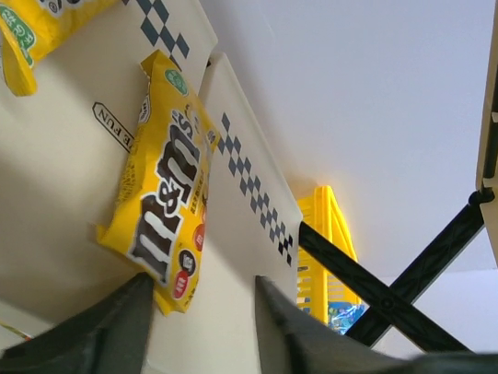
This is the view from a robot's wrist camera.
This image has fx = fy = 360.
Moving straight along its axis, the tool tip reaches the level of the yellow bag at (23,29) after 2.3 centimetres.
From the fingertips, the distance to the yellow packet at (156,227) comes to 3.0 centimetres.
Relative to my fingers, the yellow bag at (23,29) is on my left.
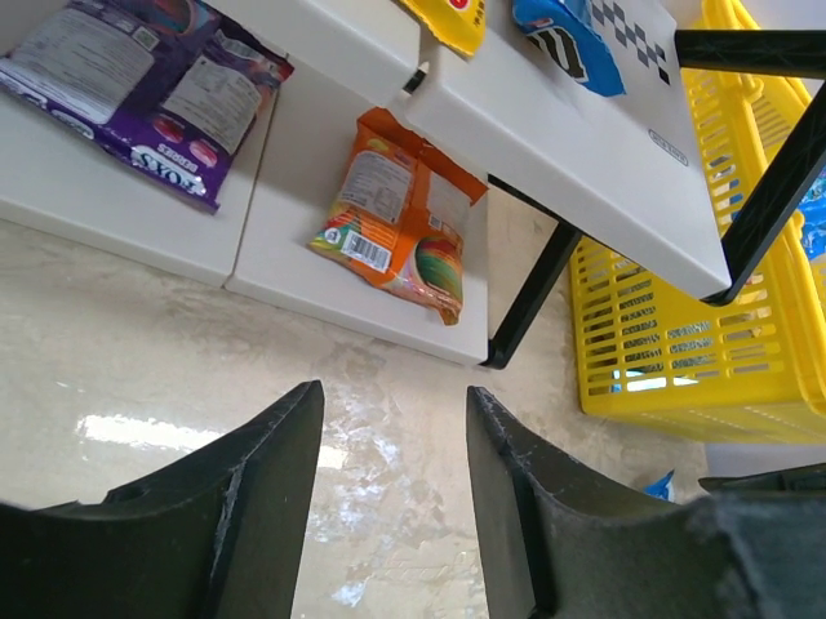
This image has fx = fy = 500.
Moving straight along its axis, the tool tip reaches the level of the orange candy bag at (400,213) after 23.5 centimetres.
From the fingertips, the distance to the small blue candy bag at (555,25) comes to 17.6 centimetres.
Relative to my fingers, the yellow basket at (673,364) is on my right.
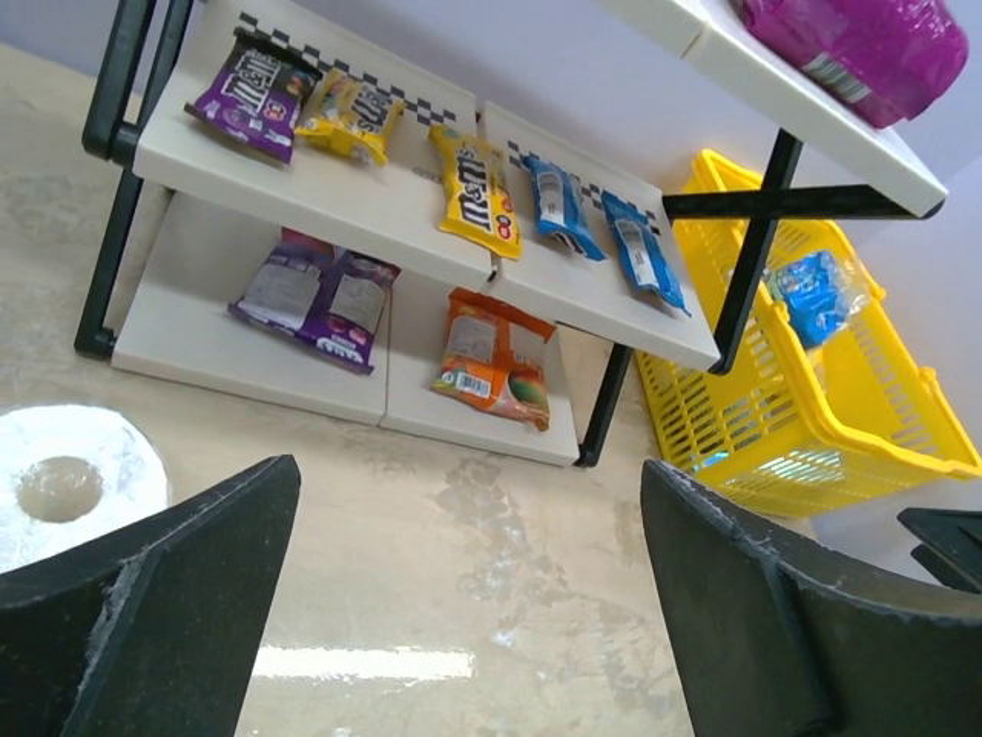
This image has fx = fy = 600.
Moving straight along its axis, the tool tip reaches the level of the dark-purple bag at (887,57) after 29.0 centimetres.
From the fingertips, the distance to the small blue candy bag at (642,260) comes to 40.7 centimetres.
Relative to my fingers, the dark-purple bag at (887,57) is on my right.
